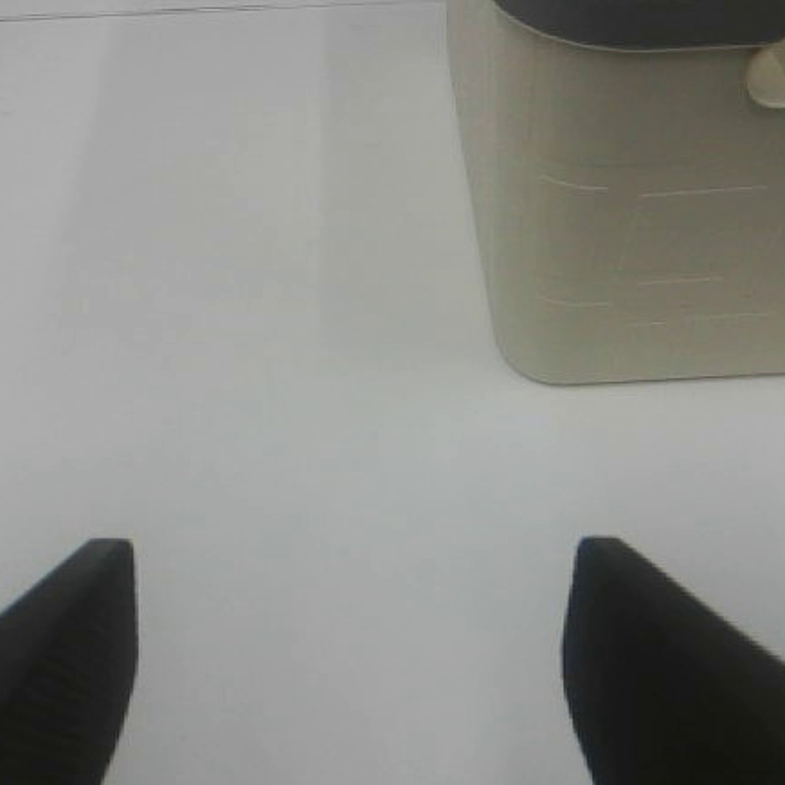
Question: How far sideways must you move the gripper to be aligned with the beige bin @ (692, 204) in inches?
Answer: Right 5.4 in.

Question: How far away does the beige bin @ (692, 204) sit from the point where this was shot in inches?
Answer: ~13.8 in.

